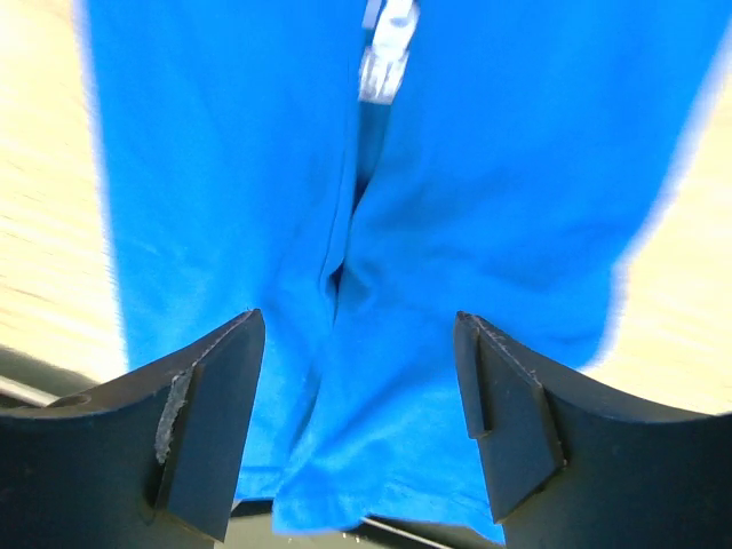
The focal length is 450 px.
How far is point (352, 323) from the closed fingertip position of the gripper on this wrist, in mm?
52

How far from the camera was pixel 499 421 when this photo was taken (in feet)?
0.358

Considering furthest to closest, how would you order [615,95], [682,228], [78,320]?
[78,320] → [682,228] → [615,95]

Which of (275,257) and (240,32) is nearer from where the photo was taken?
(240,32)

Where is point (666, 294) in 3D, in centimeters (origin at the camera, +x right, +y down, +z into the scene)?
(13.1, 0.9, 19.5)

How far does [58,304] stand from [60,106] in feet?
0.308

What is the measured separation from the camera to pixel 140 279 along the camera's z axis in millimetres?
205

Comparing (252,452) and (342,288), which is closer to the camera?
(342,288)

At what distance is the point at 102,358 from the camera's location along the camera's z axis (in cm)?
22.7

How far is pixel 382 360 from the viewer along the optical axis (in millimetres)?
204

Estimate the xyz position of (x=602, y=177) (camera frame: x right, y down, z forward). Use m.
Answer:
(0.090, -0.037, 0.170)

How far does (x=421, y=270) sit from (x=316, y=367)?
0.068 meters

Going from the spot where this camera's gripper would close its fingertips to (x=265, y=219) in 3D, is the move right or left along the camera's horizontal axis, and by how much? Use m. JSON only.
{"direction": "left", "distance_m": 0.040}

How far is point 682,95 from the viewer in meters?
0.159

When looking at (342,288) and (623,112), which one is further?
(342,288)

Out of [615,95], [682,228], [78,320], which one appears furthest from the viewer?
[78,320]

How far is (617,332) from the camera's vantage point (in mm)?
203

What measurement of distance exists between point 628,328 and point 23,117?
0.279 meters

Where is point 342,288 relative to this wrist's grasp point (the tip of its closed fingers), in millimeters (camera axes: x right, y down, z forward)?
(-8, -11, 46)

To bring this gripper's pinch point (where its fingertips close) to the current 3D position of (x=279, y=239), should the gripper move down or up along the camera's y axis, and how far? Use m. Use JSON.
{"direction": "up", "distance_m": 0.033}

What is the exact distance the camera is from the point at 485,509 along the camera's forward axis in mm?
230

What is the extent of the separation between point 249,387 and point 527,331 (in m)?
0.114

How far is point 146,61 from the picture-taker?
17.0 centimetres

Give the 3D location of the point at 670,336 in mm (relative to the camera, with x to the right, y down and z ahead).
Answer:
(138, 29, 201)

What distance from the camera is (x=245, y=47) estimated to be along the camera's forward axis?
16.5cm

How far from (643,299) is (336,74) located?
16.1 cm

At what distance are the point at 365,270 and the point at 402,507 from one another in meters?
0.135
